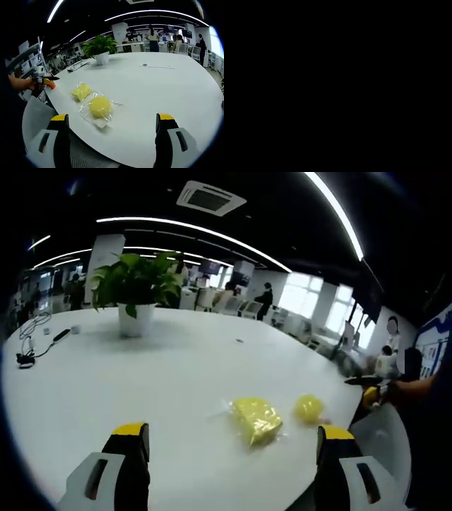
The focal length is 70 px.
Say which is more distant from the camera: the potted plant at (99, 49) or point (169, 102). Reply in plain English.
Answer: It's the potted plant at (99, 49).
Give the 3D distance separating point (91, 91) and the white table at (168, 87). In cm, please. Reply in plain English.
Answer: That's roughly 39 cm.
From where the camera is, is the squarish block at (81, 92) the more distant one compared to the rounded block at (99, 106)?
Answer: yes
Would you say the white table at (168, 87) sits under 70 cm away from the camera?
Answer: yes
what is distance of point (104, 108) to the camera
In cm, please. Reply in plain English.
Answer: I'd estimate 22 cm.
